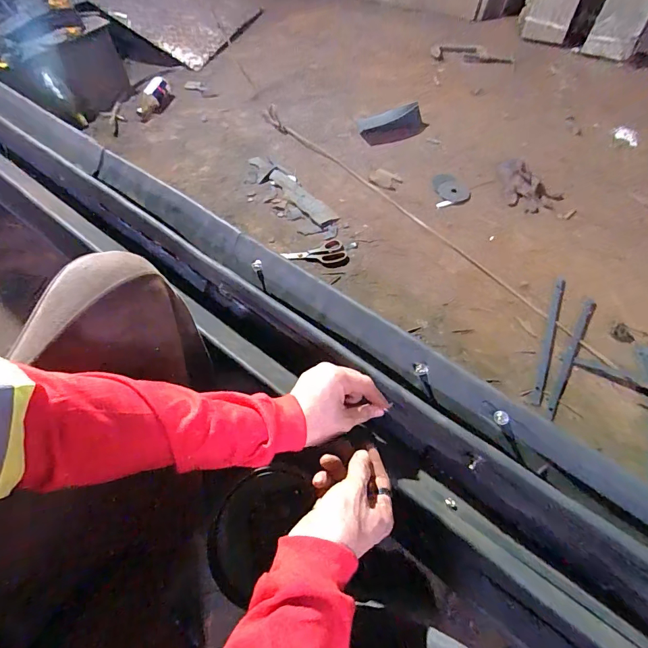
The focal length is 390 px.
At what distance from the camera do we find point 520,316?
2.794 ft

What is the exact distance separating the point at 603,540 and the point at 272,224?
93.3 centimetres

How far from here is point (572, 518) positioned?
0.392m

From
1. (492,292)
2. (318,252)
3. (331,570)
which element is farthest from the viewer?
(318,252)

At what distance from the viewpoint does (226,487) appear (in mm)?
507

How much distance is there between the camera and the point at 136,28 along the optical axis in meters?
1.481

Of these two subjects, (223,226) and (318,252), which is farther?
(318,252)

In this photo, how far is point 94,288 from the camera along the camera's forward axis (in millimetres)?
364

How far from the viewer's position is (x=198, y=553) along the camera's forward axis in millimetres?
455

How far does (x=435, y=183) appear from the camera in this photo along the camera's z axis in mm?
1092

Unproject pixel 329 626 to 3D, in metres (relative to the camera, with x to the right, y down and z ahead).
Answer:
(0.004, 0.210, 0.268)

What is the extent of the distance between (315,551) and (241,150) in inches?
47.96

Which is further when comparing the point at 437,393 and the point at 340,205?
the point at 340,205

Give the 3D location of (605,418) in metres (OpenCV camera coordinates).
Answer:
(0.535, 0.180, 0.733)

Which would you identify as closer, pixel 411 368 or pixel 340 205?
pixel 411 368

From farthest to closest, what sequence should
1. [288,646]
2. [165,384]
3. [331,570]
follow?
[165,384] → [331,570] → [288,646]

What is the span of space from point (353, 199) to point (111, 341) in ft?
2.783

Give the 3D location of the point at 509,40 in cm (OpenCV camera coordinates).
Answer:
(69.9, -106.7, 145.3)

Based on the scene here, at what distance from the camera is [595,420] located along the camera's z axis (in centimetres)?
73.5

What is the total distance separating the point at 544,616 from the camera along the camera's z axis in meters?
0.400

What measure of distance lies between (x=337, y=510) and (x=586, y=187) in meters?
1.154

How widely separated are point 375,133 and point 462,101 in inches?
14.25

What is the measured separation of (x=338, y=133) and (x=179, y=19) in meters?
0.862
